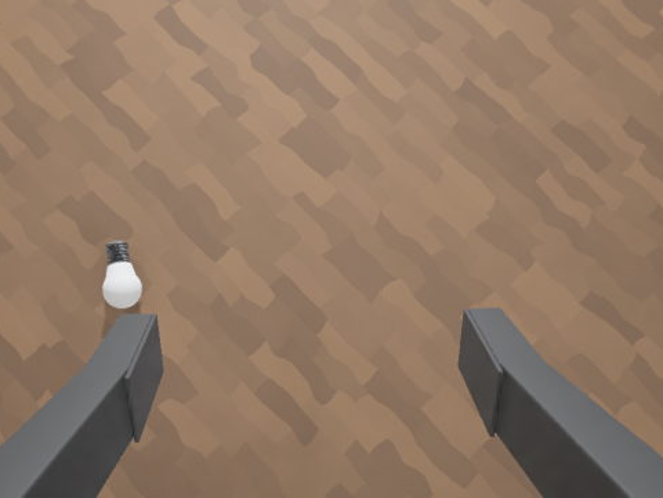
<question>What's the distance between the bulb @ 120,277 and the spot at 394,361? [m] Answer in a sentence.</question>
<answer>distance from the bulb @ 120,277 to the spot at 394,361 is roughly 0.147 meters</answer>
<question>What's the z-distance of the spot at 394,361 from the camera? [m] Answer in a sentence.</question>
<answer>Judging by eye, the spot at 394,361 is 0.312 meters from the camera.</answer>
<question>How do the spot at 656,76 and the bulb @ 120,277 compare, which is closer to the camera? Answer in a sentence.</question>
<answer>Looking at the spot at 656,76 and the bulb @ 120,277, what sits nearer the lens is the bulb @ 120,277.</answer>
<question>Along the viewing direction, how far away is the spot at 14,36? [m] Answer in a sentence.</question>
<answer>The range from the camera to the spot at 14,36 is 0.335 meters.</answer>
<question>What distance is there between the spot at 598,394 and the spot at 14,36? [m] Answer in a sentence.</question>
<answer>Measured point to point, the spot at 598,394 and the spot at 14,36 are 0.381 meters apart.</answer>
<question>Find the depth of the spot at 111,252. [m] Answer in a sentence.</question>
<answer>The camera sees the spot at 111,252 at a depth of 0.298 meters.</answer>
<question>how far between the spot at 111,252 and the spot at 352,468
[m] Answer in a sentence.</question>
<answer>A straight line from the spot at 111,252 to the spot at 352,468 would be 0.165 meters long.</answer>
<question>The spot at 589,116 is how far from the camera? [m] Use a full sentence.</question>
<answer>The distance from the camera to the spot at 589,116 comes out to 0.353 meters.</answer>
